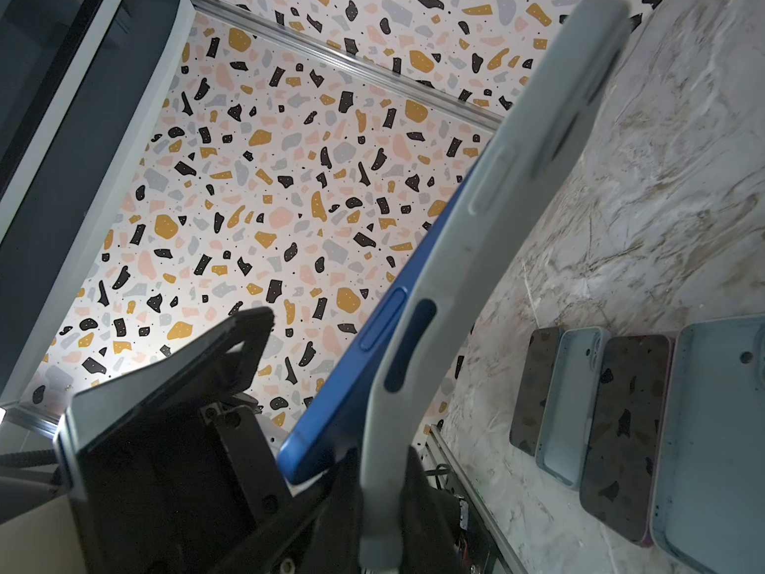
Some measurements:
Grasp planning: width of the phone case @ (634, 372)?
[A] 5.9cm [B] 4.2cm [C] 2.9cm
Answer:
[A] 5.9cm
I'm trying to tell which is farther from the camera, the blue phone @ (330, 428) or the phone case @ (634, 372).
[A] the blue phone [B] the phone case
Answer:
[B] the phone case
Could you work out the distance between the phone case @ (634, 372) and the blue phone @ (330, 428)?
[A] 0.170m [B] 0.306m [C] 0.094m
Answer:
[B] 0.306m
